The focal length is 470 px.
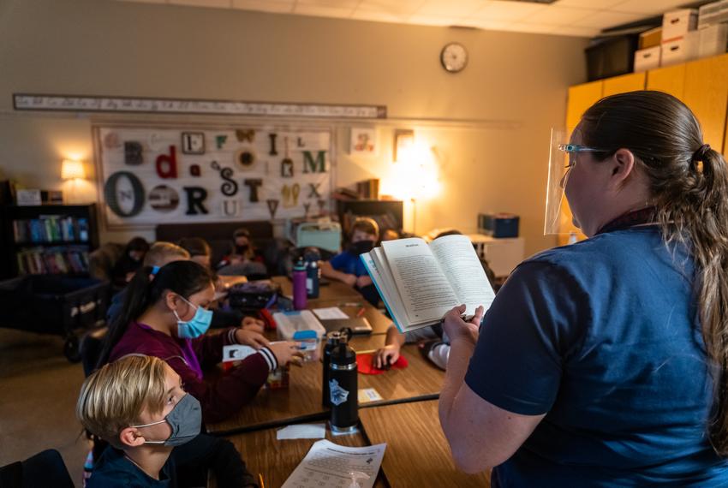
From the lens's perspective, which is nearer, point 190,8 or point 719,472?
point 719,472

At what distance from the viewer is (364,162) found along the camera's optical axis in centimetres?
559

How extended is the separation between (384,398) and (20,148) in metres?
5.00

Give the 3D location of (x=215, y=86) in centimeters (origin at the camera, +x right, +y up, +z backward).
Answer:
(-162, 172, -509)

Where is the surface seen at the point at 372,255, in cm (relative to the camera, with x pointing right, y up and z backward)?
(2, -3, -117)

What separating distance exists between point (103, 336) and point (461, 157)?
4.81 meters

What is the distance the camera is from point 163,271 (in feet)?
5.39

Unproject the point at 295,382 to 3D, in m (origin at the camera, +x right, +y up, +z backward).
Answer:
(-0.24, -0.49, -1.65)

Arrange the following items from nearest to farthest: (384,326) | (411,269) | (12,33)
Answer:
(411,269), (384,326), (12,33)

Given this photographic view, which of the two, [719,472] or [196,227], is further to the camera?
[196,227]

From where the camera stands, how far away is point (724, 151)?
418 centimetres

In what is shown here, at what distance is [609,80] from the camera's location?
211 inches

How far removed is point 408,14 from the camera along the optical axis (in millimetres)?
5113

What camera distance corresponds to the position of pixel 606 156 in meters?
0.78

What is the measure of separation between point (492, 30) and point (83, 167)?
195 inches

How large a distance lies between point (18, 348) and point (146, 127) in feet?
7.98

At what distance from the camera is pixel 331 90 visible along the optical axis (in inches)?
211

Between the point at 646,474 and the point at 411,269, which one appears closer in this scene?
the point at 646,474

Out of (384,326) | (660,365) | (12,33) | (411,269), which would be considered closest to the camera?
(660,365)

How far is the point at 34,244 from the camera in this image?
4.69 m

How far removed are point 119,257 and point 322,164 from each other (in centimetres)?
237

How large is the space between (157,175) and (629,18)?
5.47 meters

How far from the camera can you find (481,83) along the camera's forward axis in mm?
5828
